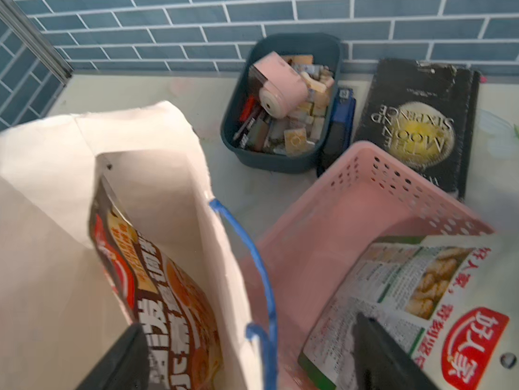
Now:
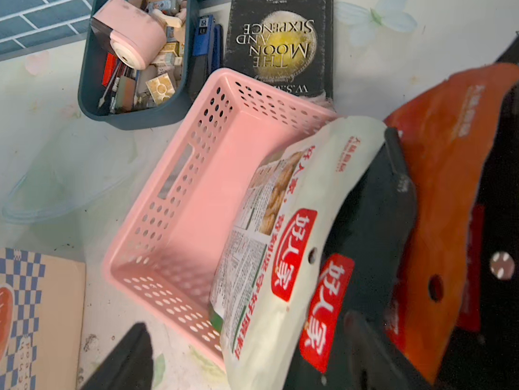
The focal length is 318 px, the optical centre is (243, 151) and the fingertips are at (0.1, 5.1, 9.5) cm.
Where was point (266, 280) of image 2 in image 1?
[431, 365]
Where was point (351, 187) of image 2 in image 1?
out of view
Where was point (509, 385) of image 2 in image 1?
out of view
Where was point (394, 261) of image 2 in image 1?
out of view
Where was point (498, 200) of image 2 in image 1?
out of view
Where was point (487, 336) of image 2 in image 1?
out of view
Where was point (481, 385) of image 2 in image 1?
out of view
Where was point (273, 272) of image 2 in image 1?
[445, 360]
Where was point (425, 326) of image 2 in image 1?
out of view
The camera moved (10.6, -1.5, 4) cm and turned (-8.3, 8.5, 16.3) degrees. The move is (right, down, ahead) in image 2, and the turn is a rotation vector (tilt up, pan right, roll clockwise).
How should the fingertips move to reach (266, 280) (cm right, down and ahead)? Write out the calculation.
Same point in image 1: (431, 365)
Lens distortion: small
With the camera's turn undone = (431, 365) rotated by (8.3, -8.5, -16.3) degrees = (401, 246)
Disparity in x = 401 - 266 = 135 px
Pixels from centre = 401 - 243 = 158 px
Depth = (focal length × move right - pixels from centre × move ahead) / disparity = (318 × 10.6 - 158 × 4) / 135 = (3370.8 - 632) / 135 = 2738.8 / 135 = 20.3 cm
Right of the camera ≈ 1.5 cm
Down from the camera ≈ 7.7 cm
From the fingertips = (right, down, depth) - fingertips = (1.5, 7.7, 20.3) - (0.1, 5.1, 9.5) = (1.4, 2.6, 10.8) cm
Is that point where the fingertips would close? no
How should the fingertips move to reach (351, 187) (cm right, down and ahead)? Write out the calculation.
Same point in image 1: out of view, so can't triangulate
Depth by eye ≈ 17.7 cm
Right of the camera = (x - centre x) × depth / focal length = (351 - 243) × 17.7 / 318 = 6.0 cm
Down from the camera = (y - centre y) × depth / focal length = (187 - 151) × 17.7 / 318 = 2.0 cm
From the fingertips = (right, down, depth) - fingertips = (6.0, 2.0, 17.7) - (0.1, 5.1, 9.5) = (5.9, -3.1, 8.2) cm
Is that point where the fingertips would close? no
